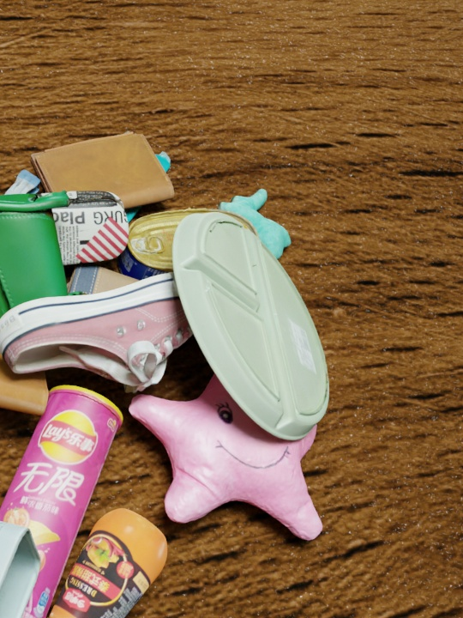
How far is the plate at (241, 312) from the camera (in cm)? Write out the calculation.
Edges: (194, 213), (306, 435)
Physical size ≈ 22.9 cm
Size in pixels = sqrt((306 - 194)^2 + (435 - 213)^2) = 249 px
Focal length ≈ 790 px
Depth = focal length * physical size / size in pixels = 790 * 22.9 / 249 = 72.7 cm
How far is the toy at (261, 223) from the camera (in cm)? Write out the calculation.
Edges: (221, 202), (281, 255)
Physical size ≈ 9.1 cm
Size in pixels = sqrt((281 - 221)^2 + (255 - 202)^2) = 80 px
Depth = focal length * physical size / size in pixels = 790 * 9.1 / 80 = 89.9 cm
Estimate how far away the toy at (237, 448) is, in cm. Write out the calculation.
Edges: (144, 426), (316, 427)
Physical size ≈ 15.8 cm
Size in pixels = sqrt((316 - 144)^2 + (427 - 426)^2) = 172 px
Depth = focal length * physical size / size in pixels = 790 * 15.8 / 172 = 72.6 cm
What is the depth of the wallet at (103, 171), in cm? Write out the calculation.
Edges: (43, 187), (159, 164)
Physical size ≈ 13.0 cm
Size in pixels = sqrt((159 - 43)^2 + (187 - 164)^2) = 118 px
Depth = focal length * physical size / size in pixels = 790 * 13.0 / 118 = 87.0 cm
